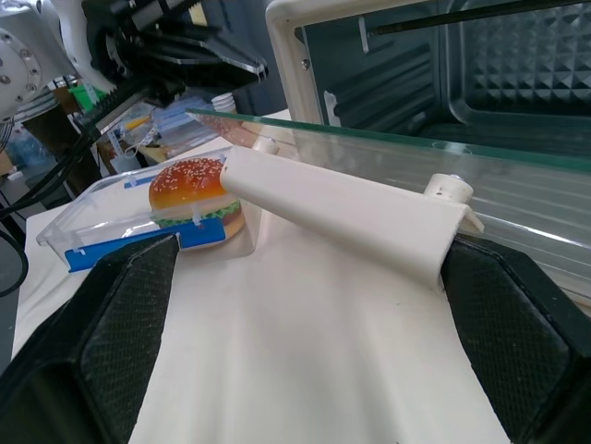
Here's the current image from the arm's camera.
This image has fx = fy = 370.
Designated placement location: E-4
Which object has the greater depth, the surface at column 485, row 368 or the surface at column 290, row 362? Answer: That would be the surface at column 290, row 362.
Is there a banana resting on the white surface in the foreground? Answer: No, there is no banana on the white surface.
Note to self: check how much farther the surface at column 204, row 204 is from the camera than the point at column 341, row 217. Report lengths in meters. Answer: I'd say 0.199 metres.
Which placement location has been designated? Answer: The designated placement location is E-4.
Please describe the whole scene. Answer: Two dark, textured gripper fingers are positioned at either end of a white handle attached to a clear glass panel, which belongs to an open appliance with a dark interior. On the left, a burger with a sesame-seed bun sits in a clear container with blue strips on a white surface. Part of another robot arm and assorted clutter are visible in the background.
camera to the surface at column 562, row 83 distance pls
Report lengths in meters. Answer: 0.314 metres or so.
distance camera the surface at column 276, row 235
Report lengths in meters. Answer: Somewhere near 0.357 metres.
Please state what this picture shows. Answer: The picture shows a gripper's dark fingers around a white handle on a glass door, with a toy-like burger in a clear container and part of a robot arm in the background.
